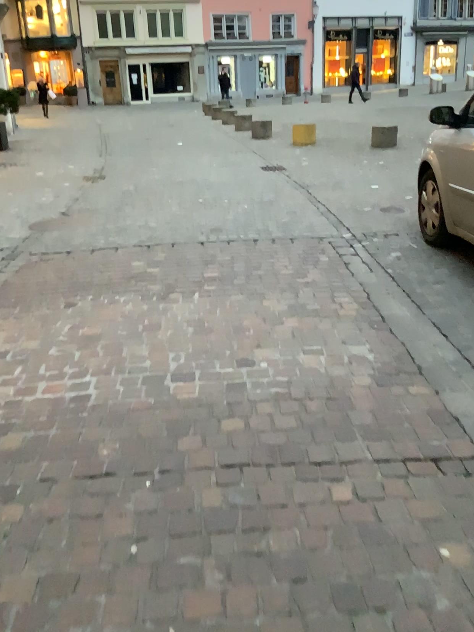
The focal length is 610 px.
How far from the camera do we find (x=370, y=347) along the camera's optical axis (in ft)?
10.3

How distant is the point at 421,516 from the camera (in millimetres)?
1910

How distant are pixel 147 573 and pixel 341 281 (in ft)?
9.17

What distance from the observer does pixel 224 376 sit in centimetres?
289

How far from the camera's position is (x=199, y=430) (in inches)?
95.4

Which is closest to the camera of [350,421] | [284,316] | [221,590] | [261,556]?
[221,590]

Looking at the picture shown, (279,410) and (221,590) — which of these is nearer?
(221,590)

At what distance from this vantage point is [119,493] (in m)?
2.07

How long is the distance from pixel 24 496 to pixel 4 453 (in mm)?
333

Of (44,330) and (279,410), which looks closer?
(279,410)

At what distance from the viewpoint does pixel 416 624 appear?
1526 millimetres

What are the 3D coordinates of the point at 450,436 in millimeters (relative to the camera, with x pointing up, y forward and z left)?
(-461, 2341, -819)

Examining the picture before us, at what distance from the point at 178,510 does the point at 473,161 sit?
282 cm

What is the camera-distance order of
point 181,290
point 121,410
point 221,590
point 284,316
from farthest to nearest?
point 181,290 → point 284,316 → point 121,410 → point 221,590

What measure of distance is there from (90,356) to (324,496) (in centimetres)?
163

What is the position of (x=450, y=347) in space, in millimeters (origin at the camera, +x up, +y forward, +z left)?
(-162, 3109, -1095)

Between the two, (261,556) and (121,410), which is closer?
(261,556)

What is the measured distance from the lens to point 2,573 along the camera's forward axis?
5.81 ft

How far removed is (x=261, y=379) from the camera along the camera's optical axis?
2843 millimetres

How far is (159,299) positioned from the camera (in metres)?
4.03

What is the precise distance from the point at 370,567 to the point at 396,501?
0.32 metres

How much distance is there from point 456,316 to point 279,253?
1725mm

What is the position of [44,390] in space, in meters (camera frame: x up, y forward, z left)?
(-0.34, 2.86, 0.89)
